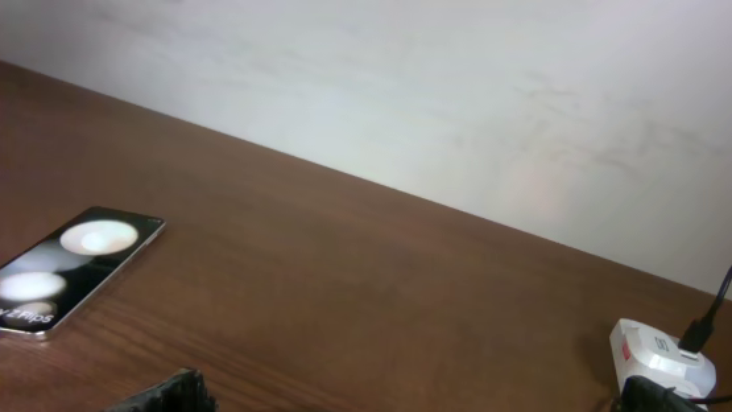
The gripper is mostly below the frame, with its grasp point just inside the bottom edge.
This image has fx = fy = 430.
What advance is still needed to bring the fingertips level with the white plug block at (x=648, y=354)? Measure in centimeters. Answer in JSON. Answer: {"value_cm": 19.6}
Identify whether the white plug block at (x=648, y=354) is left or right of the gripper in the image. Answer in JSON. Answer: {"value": "right"}
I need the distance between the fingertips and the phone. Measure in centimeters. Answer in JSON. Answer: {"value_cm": 36.3}
